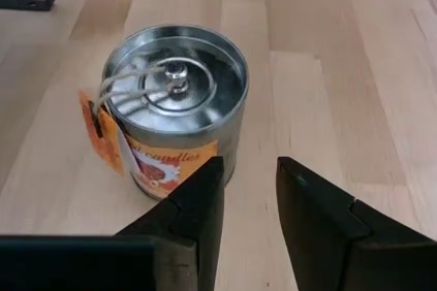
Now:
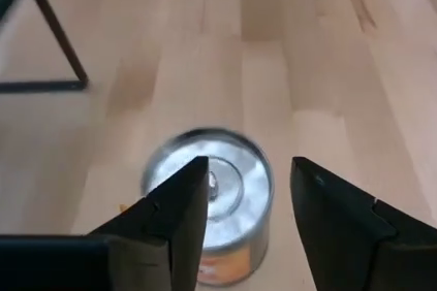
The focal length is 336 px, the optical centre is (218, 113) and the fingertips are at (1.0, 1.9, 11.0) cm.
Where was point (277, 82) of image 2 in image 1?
[257, 23]
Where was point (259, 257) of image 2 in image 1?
[229, 172]
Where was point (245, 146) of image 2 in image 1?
[221, 47]
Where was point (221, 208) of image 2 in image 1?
[189, 101]
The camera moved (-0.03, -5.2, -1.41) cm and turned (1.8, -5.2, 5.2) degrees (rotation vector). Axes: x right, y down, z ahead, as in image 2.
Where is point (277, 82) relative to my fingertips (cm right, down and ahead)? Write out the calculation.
Same point in image 1: (257, 23)
Lens distortion: small
Without the rotation = (257, 23) rotated by (-1.8, 5.2, -5.2) degrees = (280, 29)
Parallax in y = 29 - 82 = -53 px
Pixels from centre = 29 - 113 = -84 px
Depth = (focal length * move down - pixels from centre * move ahead) / parallax = (336 * (-5.2) - (-84) * (-1.41)) / (-53) = (-1747.2 - 118.44) / (-53) = -1865.64 / (-53) = 35.2 cm
Right of the camera = (x - centre x) * depth / focal length = (277 - 218) * 35.2 / 336 = 6.2 cm
Down from the camera = (y - centre y) * depth / focal length = (82 - 113) * 35.2 / 336 = -3.2 cm
Offset = (right, down, depth) - fingertips = (6.2, -3.2, 35.2) - (1.0, 1.9, 11.0) = (5.2, -5.1, 24.2) cm
Is that point where the fingertips would close? no
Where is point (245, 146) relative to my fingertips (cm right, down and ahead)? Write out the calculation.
Same point in image 1: (221, 47)
Lens distortion: small
Without the rotation = (221, 47) rotated by (-1.8, 5.2, -5.2) degrees = (246, 56)
Parallax in y = 56 - 146 = -90 px
Pixels from centre = 56 - 113 = -57 px
Depth = (focal length * move down - pixels from centre * move ahead) / parallax = (336 * (-5.2) - (-57) * (-1.41)) / (-90) = (-1747.2 - 80.37) / (-90) = -1827.57 / (-90) = 20.3 cm
Right of the camera = (x - centre x) * depth / focal length = (245 - 218) * 20.3 / 336 = 1.6 cm
Down from the camera = (y - centre y) * depth / focal length = (146 - 113) * 20.3 / 336 = 2.0 cm
Offset = (right, down, depth) - fingertips = (1.6, 2.0, 20.3) - (1.0, 1.9, 11.0) = (0.6, 0.1, 9.3) cm
Is that point where the fingertips would close? no
